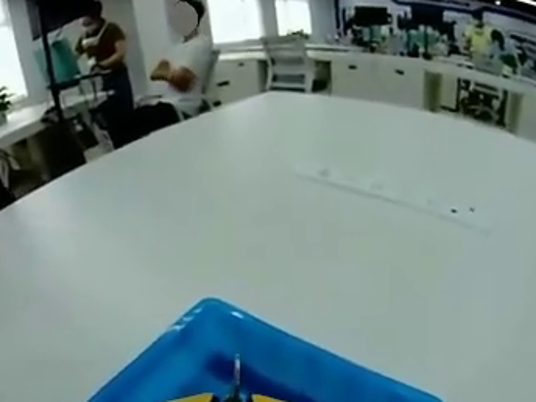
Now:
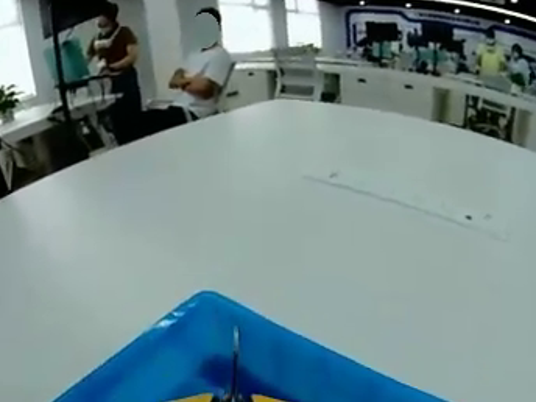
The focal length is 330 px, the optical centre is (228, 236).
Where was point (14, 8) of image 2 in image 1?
[1, 9]
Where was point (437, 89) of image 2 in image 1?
[428, 73]
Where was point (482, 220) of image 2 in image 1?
[468, 213]
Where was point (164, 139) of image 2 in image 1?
[157, 141]
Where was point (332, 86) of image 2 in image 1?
[323, 73]
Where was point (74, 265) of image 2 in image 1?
[82, 274]
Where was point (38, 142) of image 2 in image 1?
[32, 144]
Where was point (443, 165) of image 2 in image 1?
[432, 158]
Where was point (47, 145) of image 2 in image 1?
[41, 146]
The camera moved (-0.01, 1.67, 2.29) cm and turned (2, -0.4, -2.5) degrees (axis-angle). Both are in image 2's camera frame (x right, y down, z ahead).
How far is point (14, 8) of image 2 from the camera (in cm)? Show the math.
In image 1: (1, 9)
Lens distortion: too large to triangulate
Estimated depth ≈ 270.4 cm
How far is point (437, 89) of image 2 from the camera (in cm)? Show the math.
In image 1: (428, 73)
Lens distortion: too large to triangulate
Estimated depth ≈ 194.5 cm
